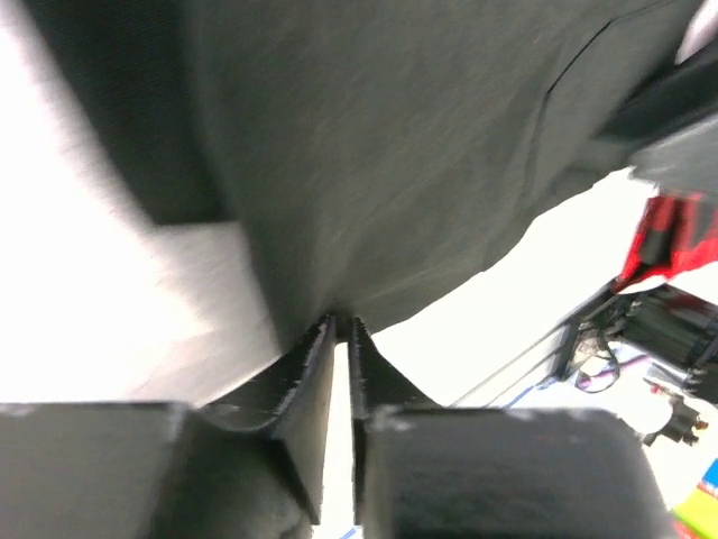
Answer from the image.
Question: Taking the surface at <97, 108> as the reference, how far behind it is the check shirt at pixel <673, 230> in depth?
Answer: 22.9 centimetres.

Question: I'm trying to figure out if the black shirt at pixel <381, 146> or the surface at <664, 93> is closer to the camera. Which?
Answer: The black shirt at pixel <381, 146>.

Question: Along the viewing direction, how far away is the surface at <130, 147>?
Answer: 9.1 centimetres.

